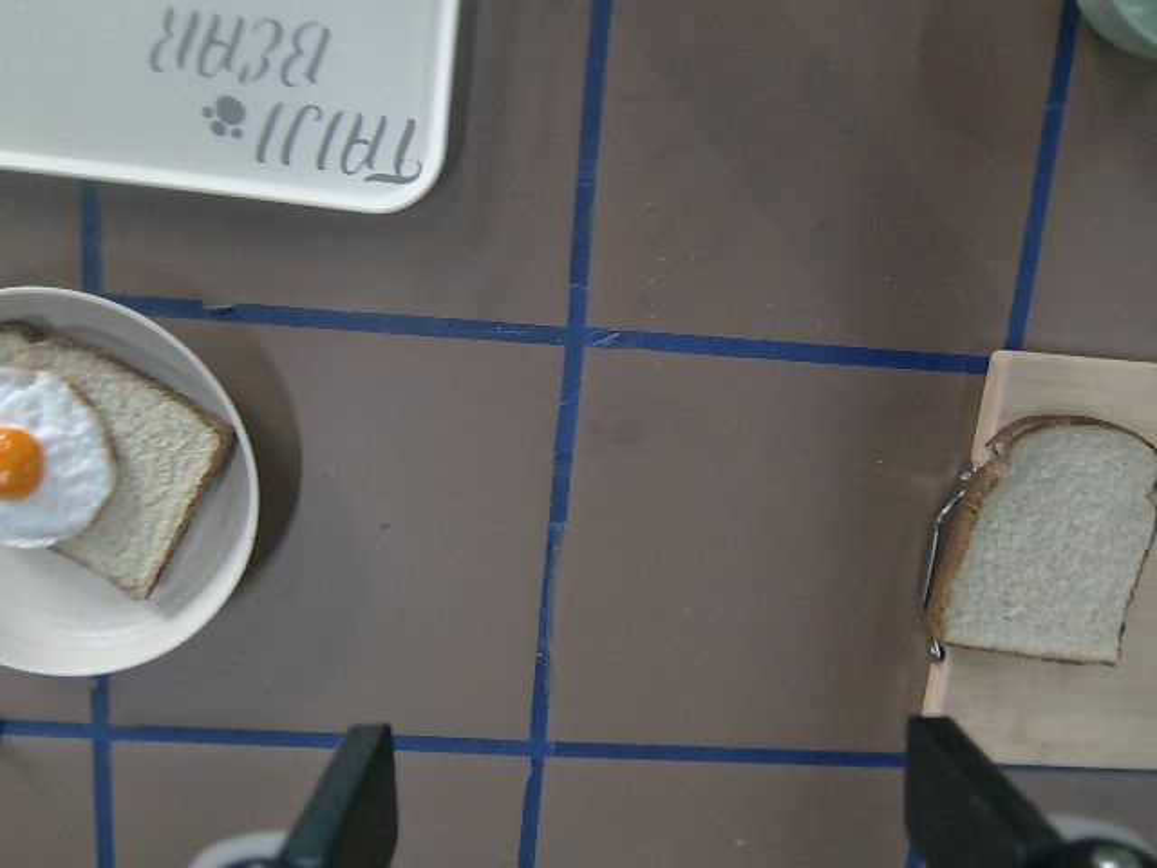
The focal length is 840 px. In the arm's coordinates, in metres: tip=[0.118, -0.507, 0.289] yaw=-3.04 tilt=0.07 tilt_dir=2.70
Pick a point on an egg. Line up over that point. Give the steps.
Egg: at (58, 465)
Spot straight below the gripper: (570, 460)
Gap right in the image ≈ -0.251 m
Gap up in the image ≈ 0.012 m
Image right, in the arm's axes = (cos(yaw), sin(yaw)) = (cos(-3.04), sin(-3.04)) = (-0.995, -0.101)
Image up, in the arm's axes = (-sin(yaw), cos(yaw)) = (0.101, -0.995)
Move = gap right · image right + gap up · image up = -0.251 · (-0.995, -0.101) + 0.012 · (0.101, -0.995) = (0.251, 0.013) m
New position = tip + move = (0.118, -0.507) + (0.251, 0.013) = (0.369, -0.494) m
Distance to move = √(0.251² + 0.013²) = 0.251 m
Lined up to begin with (within 0.02 m)? 0.251 ≥ 0.02, so no
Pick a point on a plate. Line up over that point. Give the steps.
Plate: at (65, 622)
Spot straight below the gripper: (570, 460)
Gap right in the image ≈ -0.272 m
Gap up in the image ≈ -0.078 m
Image right, in the arm's axes = (cos(yaw), sin(yaw)) = (cos(-3.04), sin(-3.04)) = (-0.995, -0.101)
Image up, in the arm's axes = (-sin(yaw), cos(yaw)) = (0.101, -0.995)
Move = gap right · image right + gap up · image up = -0.272 · (-0.995, -0.101) + (-0.078) · (0.101, -0.995) = (0.263, 0.105) m
New position = tip + move = (0.118, -0.507) + (0.263, 0.105) = (0.381, -0.402) m
Distance to move = √(0.263² + 0.105²) = 0.283 m
Lined up to begin with (within 0.02 m)? 0.283 ≥ 0.02, so no
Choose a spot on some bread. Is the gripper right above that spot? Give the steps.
Bread: at (1051, 532)
Spot straight below the gripper: (570, 460)
Gap right in the image ≈ 0.257 m
Gap up in the image ≈ -0.045 m
Image right, in the arm's axes = (cos(yaw), sin(yaw)) = (cos(-3.04), sin(-3.04)) = (-0.995, -0.101)
Image up, in the arm's axes = (-sin(yaw), cos(yaw)) = (0.101, -0.995)
Move = gap right · image right + gap up · image up = 0.257 · (-0.995, -0.101) + (-0.045) · (0.101, -0.995) = (-0.260, 0.019) m
New position = tip + move = (0.118, -0.507) + (-0.260, 0.019) = (-0.142, -0.488) m
Distance to move = √((-0.260)² + 0.019²) = 0.261 m
Lined up (within 0.02 m)? 0.261 ≥ 0.02, so no
